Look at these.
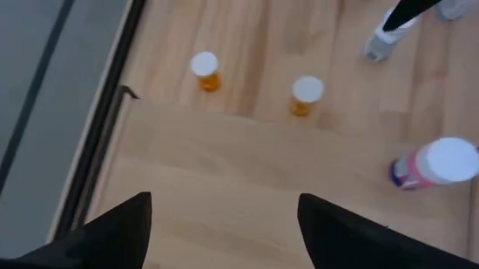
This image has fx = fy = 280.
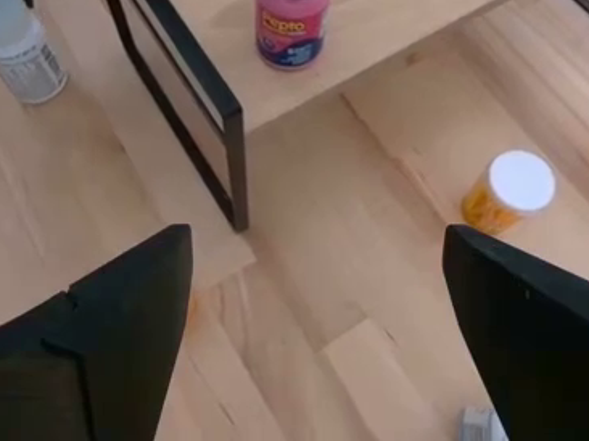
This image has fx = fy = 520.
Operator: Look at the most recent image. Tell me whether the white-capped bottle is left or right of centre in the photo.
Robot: Left
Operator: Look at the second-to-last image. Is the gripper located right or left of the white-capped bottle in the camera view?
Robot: Left
